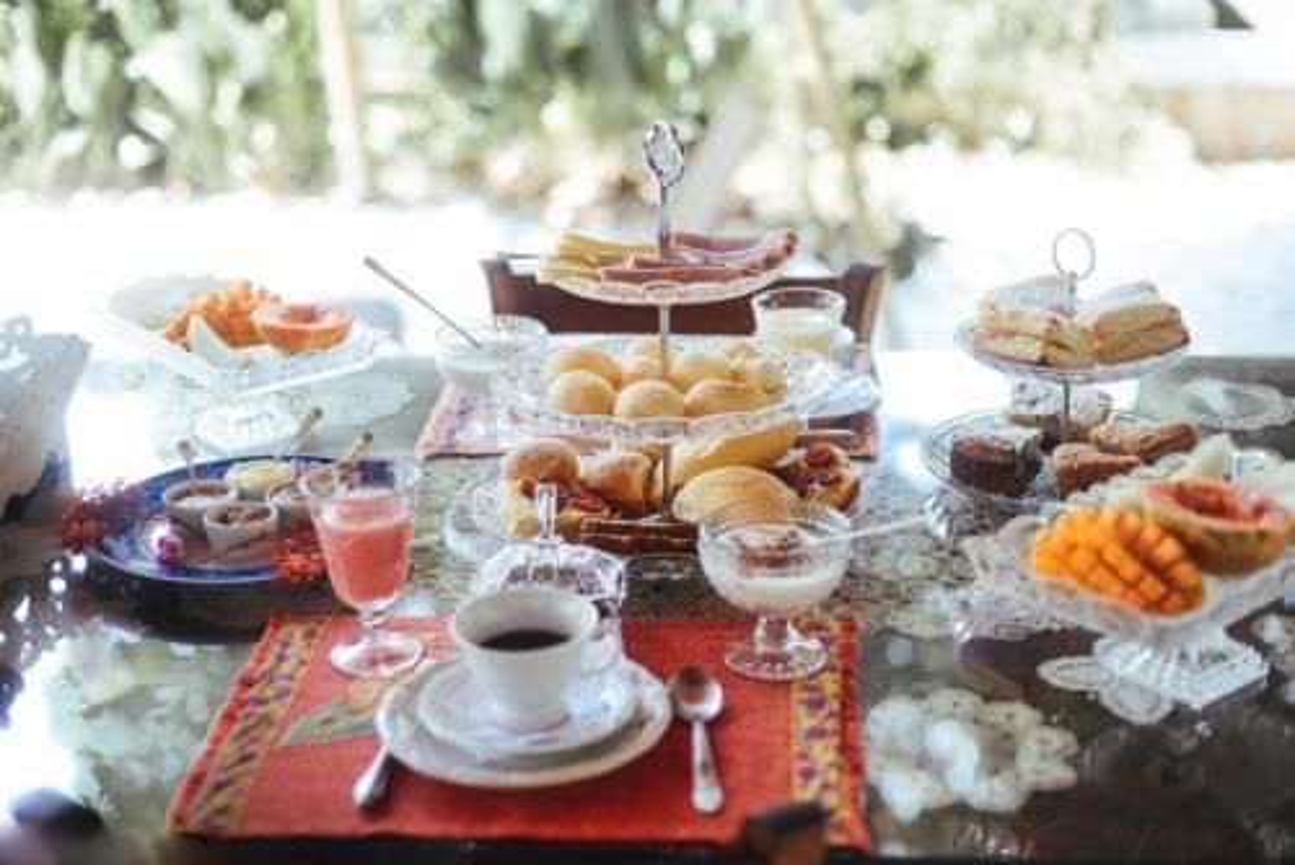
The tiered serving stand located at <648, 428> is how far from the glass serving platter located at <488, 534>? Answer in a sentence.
It's about 0.6 feet.
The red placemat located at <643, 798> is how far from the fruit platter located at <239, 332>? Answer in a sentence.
It's about 2.4 feet.
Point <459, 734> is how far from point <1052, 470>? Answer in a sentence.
It's about 1.9 feet.
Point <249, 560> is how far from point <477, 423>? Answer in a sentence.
It's about 1.1 feet.
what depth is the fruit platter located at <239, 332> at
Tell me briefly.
6.6 feet or so.
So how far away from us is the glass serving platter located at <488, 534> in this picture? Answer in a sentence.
The camera is 5.7 feet from the glass serving platter located at <488, 534>.
